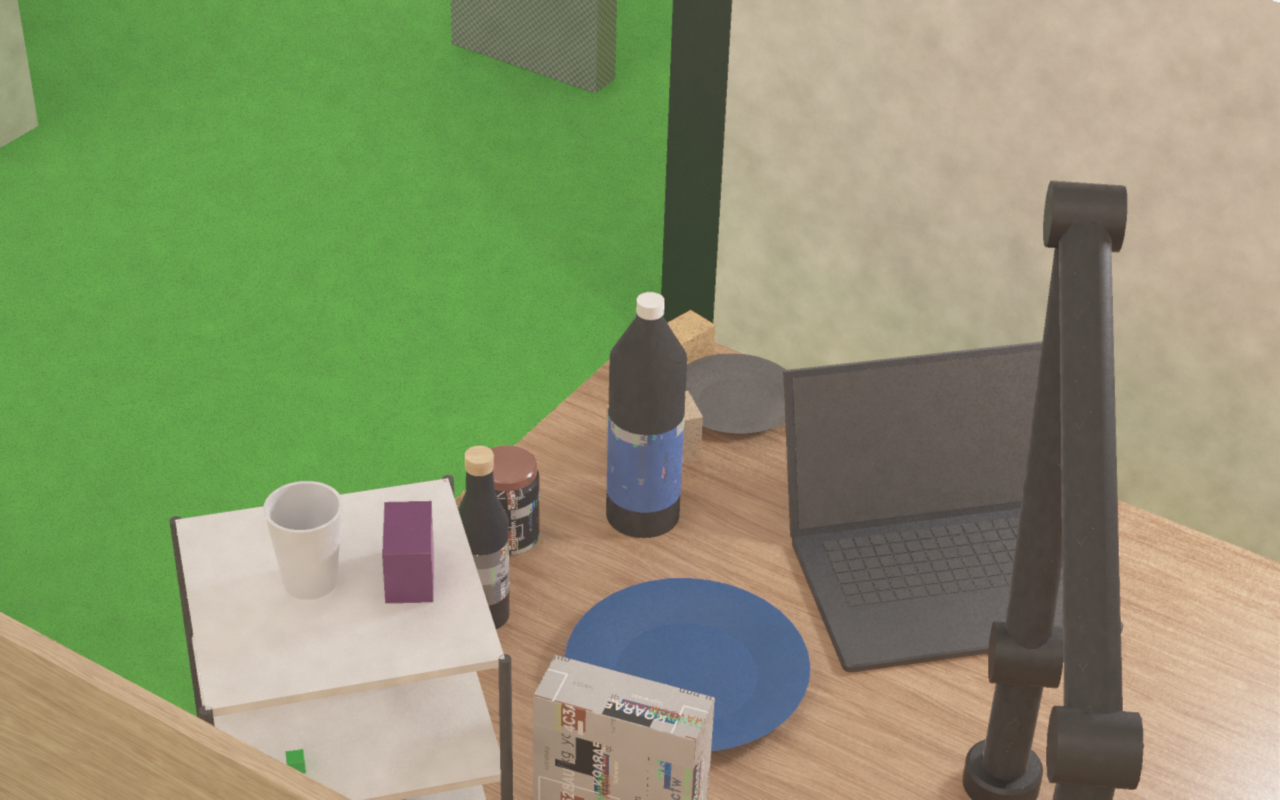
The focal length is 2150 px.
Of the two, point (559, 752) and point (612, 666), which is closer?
point (559, 752)

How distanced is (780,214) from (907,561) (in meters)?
0.62

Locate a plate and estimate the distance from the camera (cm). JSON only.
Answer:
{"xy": [702, 650], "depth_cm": 238.2}

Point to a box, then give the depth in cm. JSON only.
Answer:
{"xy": [408, 552], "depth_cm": 194.9}

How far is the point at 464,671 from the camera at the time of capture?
192.9 cm

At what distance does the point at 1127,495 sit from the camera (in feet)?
9.32

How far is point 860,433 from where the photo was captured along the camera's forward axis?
2508mm

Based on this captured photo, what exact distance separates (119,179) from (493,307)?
3.128 ft

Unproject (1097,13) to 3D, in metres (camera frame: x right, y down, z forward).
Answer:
(0.531, -0.448, 2.500)

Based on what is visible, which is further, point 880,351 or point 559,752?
point 880,351

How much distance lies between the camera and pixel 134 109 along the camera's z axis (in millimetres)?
4942

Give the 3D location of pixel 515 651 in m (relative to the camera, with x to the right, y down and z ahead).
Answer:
(-0.137, 0.278, 2.379)

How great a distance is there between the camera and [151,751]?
1.81 metres

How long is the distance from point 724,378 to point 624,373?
0.40 meters

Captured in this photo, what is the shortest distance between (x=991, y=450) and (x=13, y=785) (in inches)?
46.40

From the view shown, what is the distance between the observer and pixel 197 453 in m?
3.97

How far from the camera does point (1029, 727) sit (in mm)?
2160

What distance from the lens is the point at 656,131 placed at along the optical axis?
492.6 cm

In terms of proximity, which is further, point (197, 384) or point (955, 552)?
point (197, 384)
